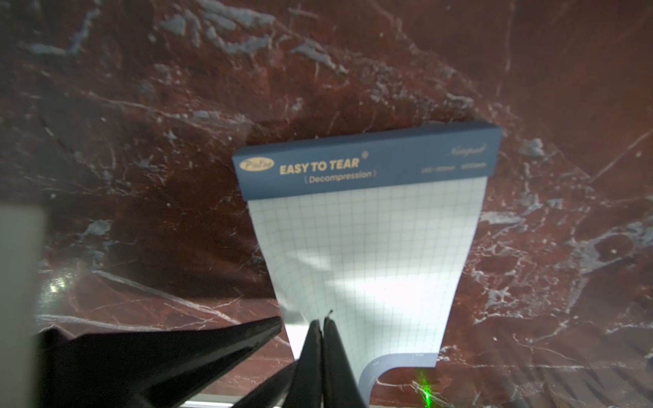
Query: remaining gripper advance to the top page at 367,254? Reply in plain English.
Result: The gripper's remaining advance to be level with the top page at 367,254 is 3.1 centimetres.
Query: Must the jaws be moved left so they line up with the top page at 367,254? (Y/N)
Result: N.
